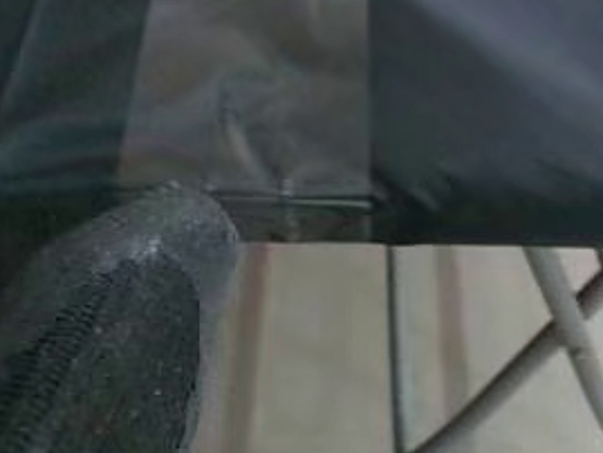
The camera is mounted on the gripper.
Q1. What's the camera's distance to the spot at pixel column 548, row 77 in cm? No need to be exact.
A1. 22

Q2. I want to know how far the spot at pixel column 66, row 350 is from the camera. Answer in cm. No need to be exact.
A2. 7

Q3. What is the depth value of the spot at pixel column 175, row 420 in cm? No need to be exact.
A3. 9

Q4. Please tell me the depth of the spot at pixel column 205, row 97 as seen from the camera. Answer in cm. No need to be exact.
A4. 21

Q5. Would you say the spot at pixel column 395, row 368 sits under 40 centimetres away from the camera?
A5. No

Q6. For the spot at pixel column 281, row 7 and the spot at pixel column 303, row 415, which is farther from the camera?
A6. spot at pixel column 303, row 415

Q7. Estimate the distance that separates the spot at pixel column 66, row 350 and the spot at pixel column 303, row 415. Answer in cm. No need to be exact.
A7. 88

